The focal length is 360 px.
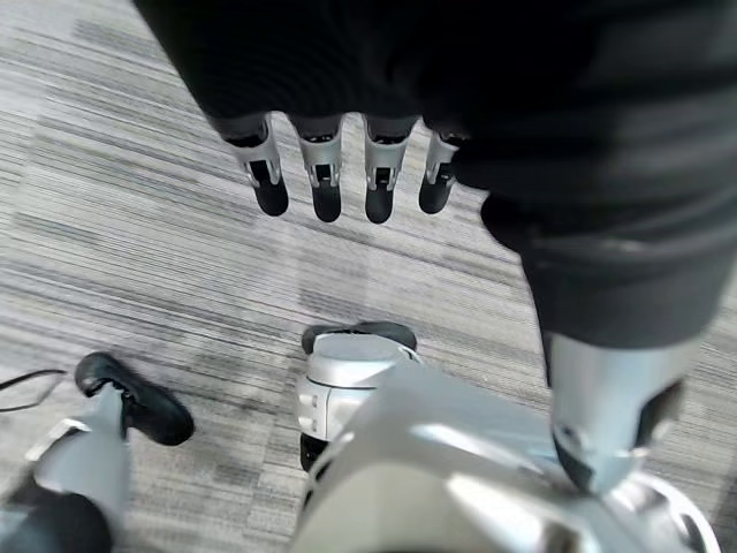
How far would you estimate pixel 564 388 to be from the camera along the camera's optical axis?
76 mm

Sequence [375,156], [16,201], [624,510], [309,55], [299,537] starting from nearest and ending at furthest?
1. [309,55]
2. [624,510]
3. [299,537]
4. [375,156]
5. [16,201]

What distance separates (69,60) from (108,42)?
5.9cm

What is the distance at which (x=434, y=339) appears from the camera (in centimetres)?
56.8

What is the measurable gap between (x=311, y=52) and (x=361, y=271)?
0.486 metres

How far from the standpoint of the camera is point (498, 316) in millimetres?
574

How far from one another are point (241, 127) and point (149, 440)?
58.6cm

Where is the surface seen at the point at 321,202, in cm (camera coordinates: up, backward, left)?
(5.3, -20.1, 3.0)

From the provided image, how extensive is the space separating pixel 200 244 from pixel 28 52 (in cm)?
34.5

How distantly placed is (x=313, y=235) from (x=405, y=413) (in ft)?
1.439

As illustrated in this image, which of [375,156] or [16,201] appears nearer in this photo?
[375,156]

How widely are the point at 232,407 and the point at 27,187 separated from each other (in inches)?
16.40

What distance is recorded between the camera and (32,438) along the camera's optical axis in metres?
0.524

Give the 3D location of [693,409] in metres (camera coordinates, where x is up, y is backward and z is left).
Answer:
(-0.192, -0.617, -0.544)

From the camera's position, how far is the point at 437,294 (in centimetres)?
56.2

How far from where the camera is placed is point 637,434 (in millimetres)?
76

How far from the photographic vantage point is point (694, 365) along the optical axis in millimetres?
610

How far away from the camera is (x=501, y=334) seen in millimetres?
577

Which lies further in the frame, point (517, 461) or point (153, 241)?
point (153, 241)

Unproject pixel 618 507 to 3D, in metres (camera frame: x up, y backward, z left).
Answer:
(-0.052, -0.090, -0.060)

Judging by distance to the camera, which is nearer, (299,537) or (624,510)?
(624,510)

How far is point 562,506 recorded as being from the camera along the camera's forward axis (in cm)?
8.6

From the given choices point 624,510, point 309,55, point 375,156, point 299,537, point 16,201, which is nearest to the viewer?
point 309,55
